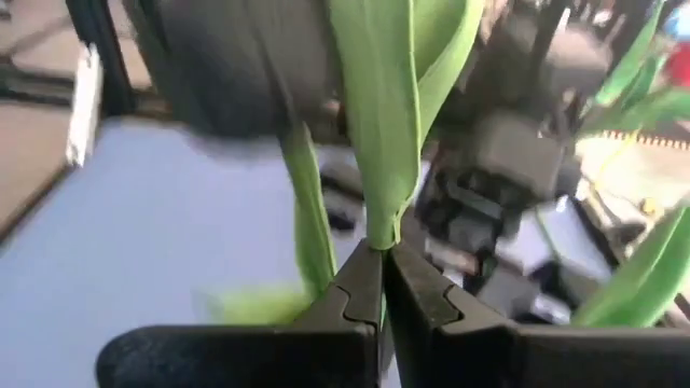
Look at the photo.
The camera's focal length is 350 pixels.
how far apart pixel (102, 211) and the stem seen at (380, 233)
0.418 m
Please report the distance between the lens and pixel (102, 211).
0.400 m
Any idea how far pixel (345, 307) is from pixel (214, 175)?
0.451 m
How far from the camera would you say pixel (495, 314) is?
0.062 m
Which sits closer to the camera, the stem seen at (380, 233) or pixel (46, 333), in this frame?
the stem seen at (380, 233)
